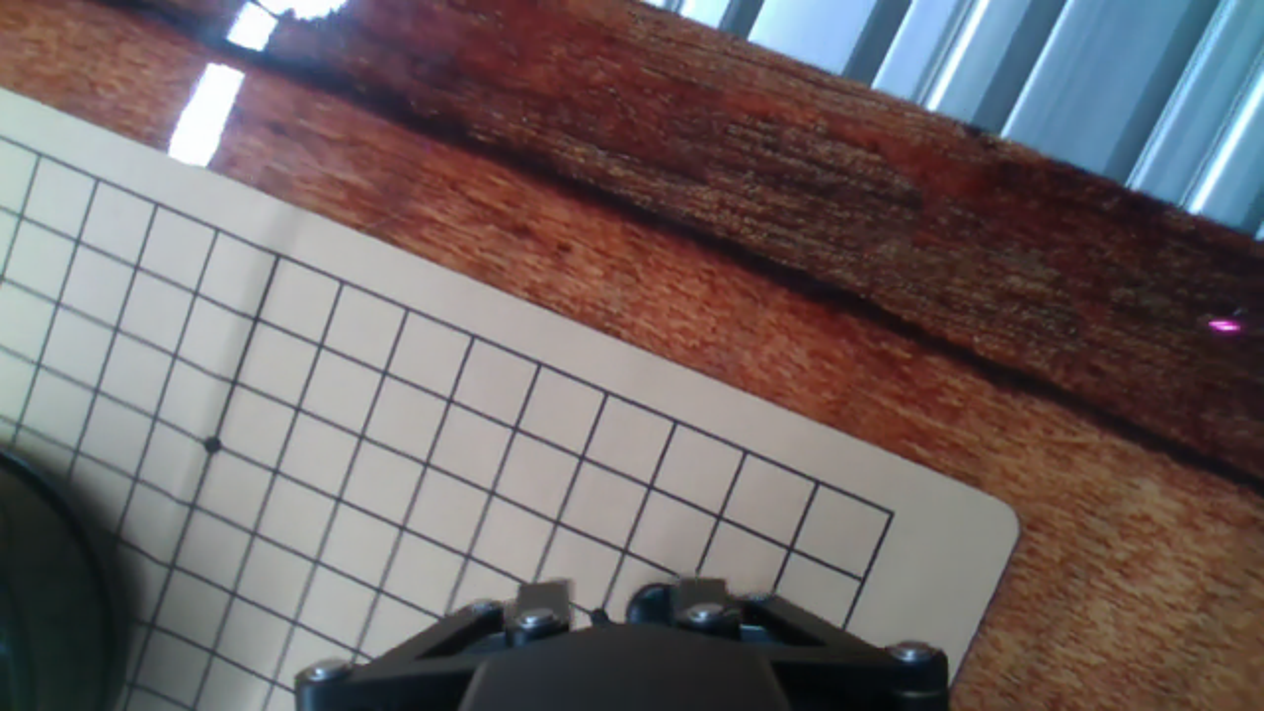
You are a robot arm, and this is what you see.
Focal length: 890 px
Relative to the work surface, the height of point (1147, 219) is 0 cm.
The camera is 28 cm above the work surface.
